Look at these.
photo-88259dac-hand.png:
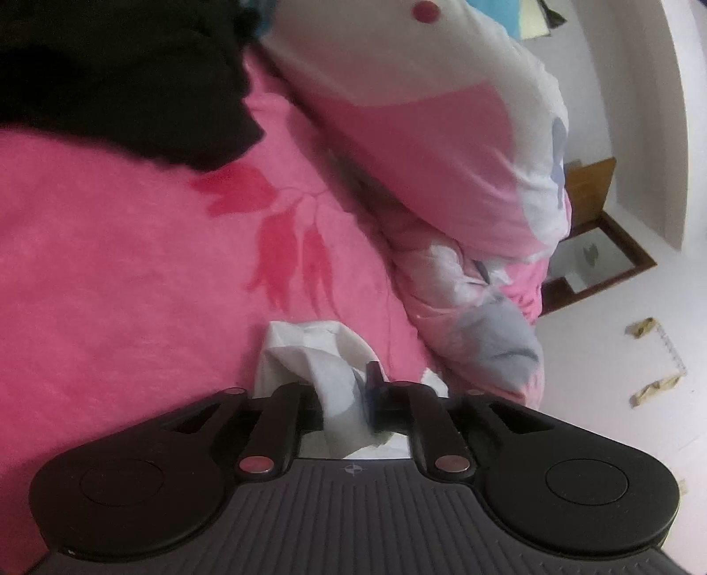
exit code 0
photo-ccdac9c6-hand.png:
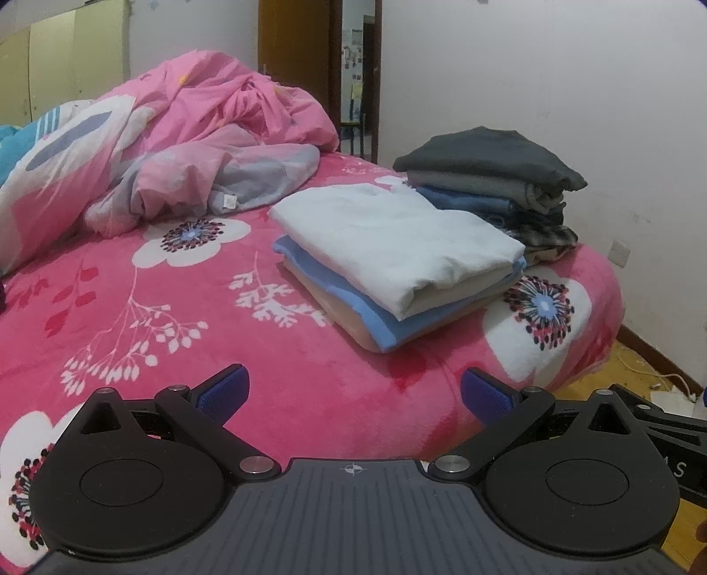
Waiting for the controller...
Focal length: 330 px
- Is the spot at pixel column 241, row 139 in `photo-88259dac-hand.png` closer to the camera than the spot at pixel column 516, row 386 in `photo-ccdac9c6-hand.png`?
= yep
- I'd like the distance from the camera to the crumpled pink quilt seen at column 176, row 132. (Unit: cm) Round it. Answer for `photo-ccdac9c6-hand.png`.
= 70
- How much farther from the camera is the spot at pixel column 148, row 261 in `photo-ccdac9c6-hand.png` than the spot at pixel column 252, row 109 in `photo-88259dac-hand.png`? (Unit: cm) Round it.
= 32
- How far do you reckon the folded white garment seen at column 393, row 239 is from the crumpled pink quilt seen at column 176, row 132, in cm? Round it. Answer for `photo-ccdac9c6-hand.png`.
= 72
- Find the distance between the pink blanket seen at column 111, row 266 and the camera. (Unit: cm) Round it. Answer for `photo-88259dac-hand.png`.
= 7
